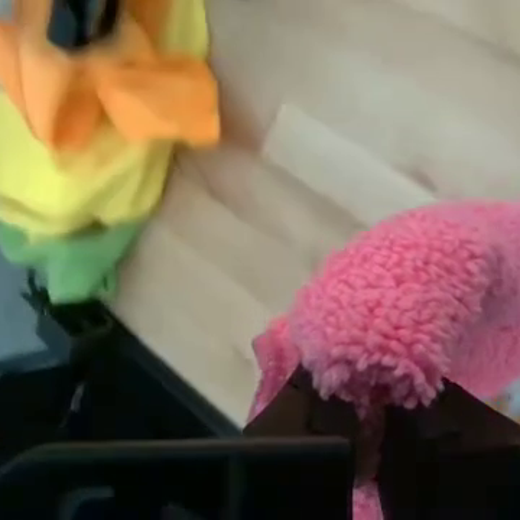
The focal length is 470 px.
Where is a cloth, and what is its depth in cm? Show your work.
Pixel: (74, 260)
Endpoints: (67, 302), (68, 237)
Size in the image = √((68 − 67)² + (302 − 237)²) = 65 px
Real size ≈ 5.4 cm
Distance from the camera = focal length × real size ÷ size in the image = 470 × 5.4 ÷ 65 = 39.0 cm
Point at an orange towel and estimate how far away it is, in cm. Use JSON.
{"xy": [123, 84], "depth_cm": 32.4}
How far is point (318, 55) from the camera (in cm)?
32.5
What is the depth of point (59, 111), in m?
0.327
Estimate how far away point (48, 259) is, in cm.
39.1
